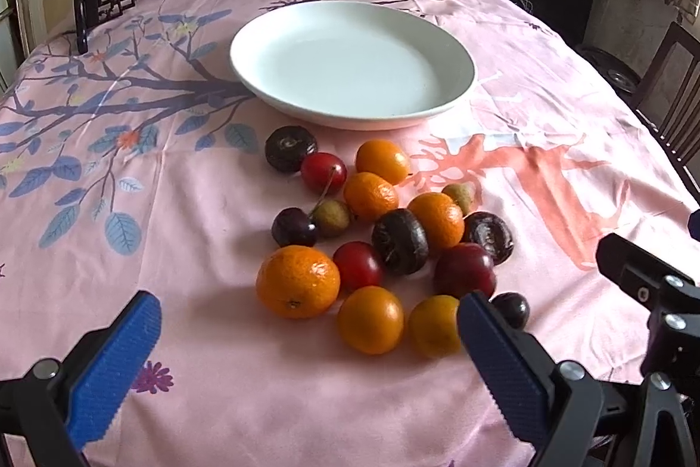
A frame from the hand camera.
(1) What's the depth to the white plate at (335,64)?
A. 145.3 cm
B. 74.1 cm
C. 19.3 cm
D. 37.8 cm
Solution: D.
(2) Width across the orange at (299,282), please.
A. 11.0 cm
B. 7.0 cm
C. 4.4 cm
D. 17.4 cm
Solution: C.
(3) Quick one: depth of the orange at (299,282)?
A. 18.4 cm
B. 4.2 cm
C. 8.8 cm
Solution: A.
